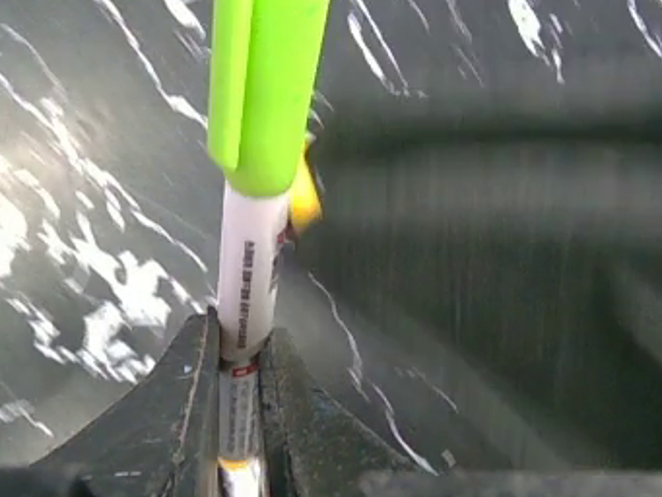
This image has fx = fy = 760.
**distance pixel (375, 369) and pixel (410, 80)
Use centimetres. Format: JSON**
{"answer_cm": 13.0}

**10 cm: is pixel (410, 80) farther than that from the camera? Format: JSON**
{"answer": true}

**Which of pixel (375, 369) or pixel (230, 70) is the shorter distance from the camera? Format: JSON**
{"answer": "pixel (230, 70)"}

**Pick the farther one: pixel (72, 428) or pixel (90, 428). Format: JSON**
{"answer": "pixel (72, 428)"}

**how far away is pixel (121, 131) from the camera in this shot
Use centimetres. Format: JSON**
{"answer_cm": 26.8}

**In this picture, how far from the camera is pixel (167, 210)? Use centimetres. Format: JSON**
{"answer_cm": 27.5}

